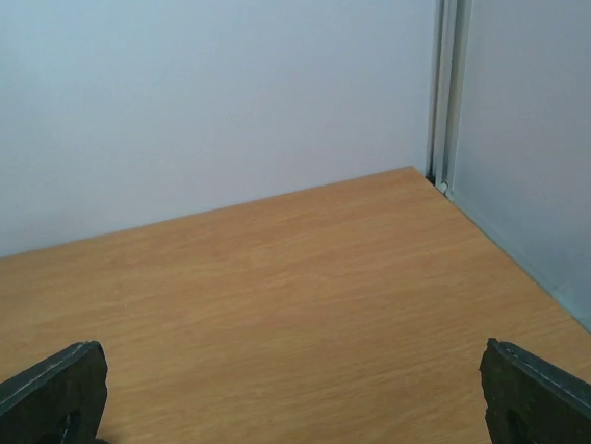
(1) I want to know how far pixel (265, 27) is from the camera. Measure in cm. Just the number.
Solution: 45.9
(2) Along the viewing direction, how far away is pixel (270, 74) in cm? Just the number.
Solution: 48.8
(3) Pixel (224, 228) is how far from the camera in cm? Just the number.
Solution: 52.5
(4) is the camera less than 20 cm away from pixel (316, 373)
Solution: no
(5) How far would I have to move to get from pixel (265, 27) to pixel (316, 373) in a straight line in cm? Just the number.
Solution: 36.8
